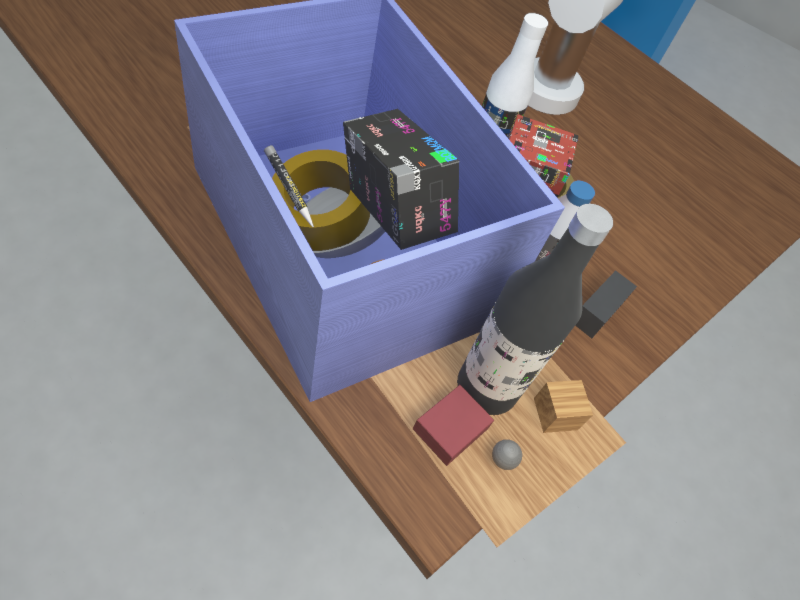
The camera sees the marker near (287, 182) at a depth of 66.5 cm.
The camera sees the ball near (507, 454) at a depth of 66.5 cm.
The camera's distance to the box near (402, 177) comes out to 55.5 cm.
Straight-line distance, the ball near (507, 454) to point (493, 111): 46.7 cm.
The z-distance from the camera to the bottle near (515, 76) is 81.9 cm.
